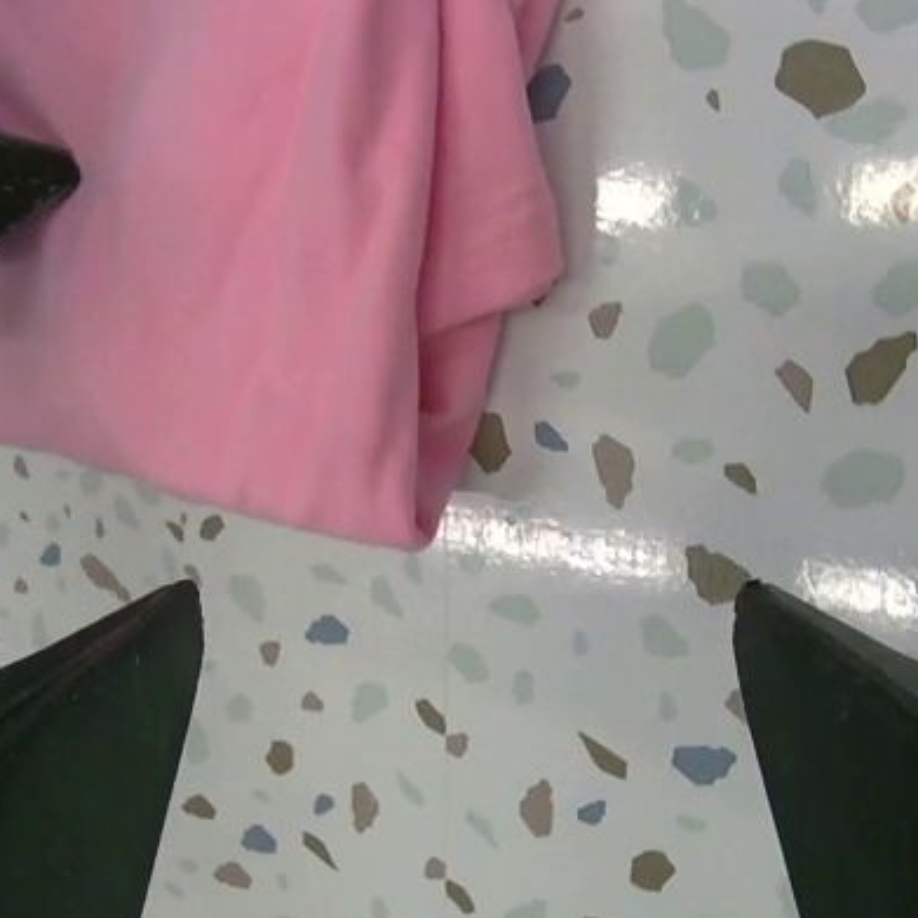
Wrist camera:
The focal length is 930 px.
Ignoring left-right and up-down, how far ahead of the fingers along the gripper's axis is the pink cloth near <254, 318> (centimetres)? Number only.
13.1

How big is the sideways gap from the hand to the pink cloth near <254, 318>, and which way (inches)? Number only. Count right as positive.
-2.5

